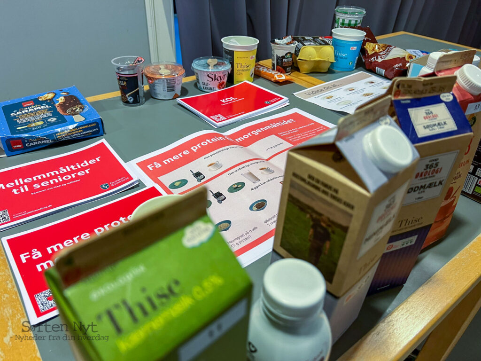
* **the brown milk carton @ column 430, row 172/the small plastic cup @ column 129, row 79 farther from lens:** The small plastic cup
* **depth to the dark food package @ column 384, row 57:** 1080 mm
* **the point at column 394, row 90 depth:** 418 mm
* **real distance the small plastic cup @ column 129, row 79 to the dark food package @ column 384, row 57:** 595 mm
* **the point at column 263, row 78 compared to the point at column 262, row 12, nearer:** The point at column 263, row 78
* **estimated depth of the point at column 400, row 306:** 508 mm
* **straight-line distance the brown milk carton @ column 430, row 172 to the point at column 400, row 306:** 161 mm
